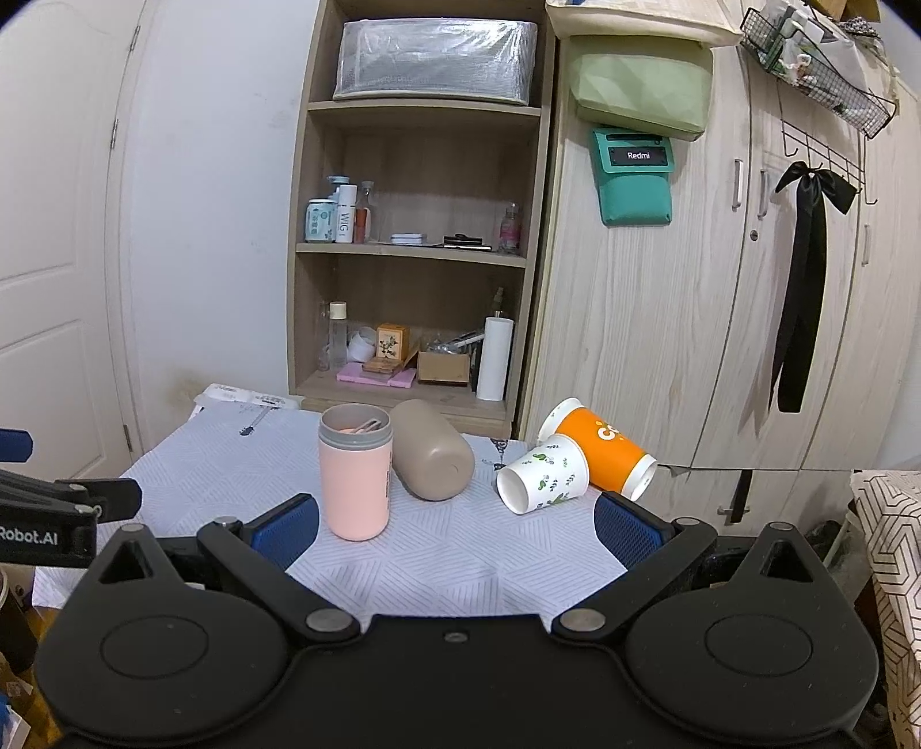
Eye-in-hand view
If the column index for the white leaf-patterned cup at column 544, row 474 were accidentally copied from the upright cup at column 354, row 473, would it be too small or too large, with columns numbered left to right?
too small
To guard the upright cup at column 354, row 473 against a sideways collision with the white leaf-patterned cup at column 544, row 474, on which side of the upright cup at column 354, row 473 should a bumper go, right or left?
right
